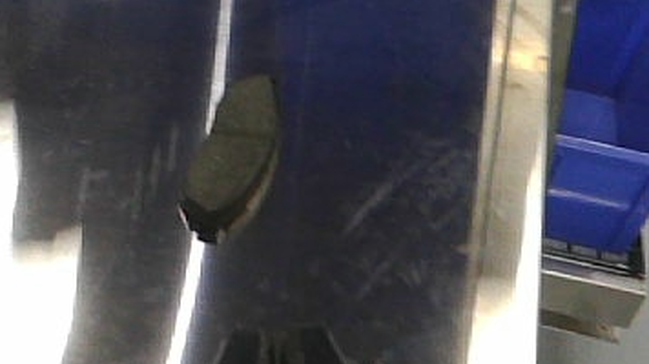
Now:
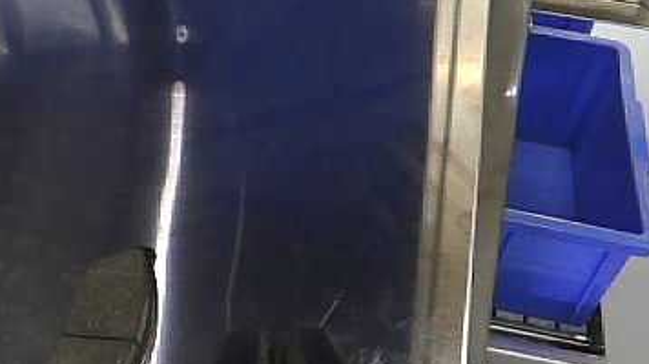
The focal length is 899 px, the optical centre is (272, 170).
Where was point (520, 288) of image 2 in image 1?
[564, 215]
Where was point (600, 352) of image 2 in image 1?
[640, 276]
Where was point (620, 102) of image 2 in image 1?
out of view
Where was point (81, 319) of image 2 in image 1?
[222, 122]
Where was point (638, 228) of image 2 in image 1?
out of view
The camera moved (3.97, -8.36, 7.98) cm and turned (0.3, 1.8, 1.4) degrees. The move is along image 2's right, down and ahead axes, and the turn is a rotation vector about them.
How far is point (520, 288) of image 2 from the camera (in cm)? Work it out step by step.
Match in image 1: (564, 215)
Lens distortion: small
Without the rotation = (564, 215) rotated by (-0.3, -1.8, -1.4) degrees = (534, 213)
Parallax in y = 213 - 288 = -75 px
Pixels from centre = 213 - 170 = 43 px
Depth = (focal length * move down - pixels from centre * move ahead) / parallax = (899 * (-8.36) - 43 * 7.98) / (-75) = (-7515.64 - 343.14) / (-75) = -7858.78 / (-75) = 104.8 cm
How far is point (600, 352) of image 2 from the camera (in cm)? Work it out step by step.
Match in image 1: (640, 276)
Lens distortion: small
Without the rotation = (640, 276) rotated by (-0.3, -1.8, -1.4) degrees = (610, 271)
Parallax in y = 271 - 352 = -81 px
Pixels from centre = 271 - 170 = 101 px
Depth = (focal length * move down - pixels from centre * move ahead) / parallax = (899 * (-8.36) - 101 * 7.98) / (-81) = (-7515.64 - 805.98) / (-81) = -8321.62 / (-81) = 102.7 cm
